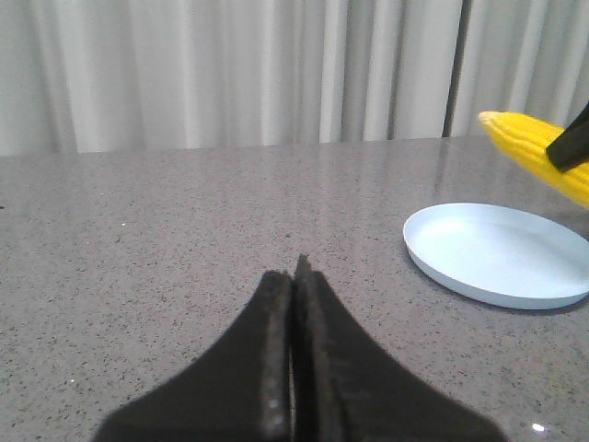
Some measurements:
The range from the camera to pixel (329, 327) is 8.8 cm.
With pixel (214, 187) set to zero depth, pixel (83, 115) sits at 11.5 cm.
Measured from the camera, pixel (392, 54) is 80.8 cm away.
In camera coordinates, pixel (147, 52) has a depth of 73.9 cm.
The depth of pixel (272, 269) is 44.6 cm.
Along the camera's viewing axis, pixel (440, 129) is 87.4 cm out.
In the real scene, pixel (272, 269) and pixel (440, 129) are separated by 56.2 cm, point to point.
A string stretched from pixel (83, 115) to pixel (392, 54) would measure 53.7 cm.
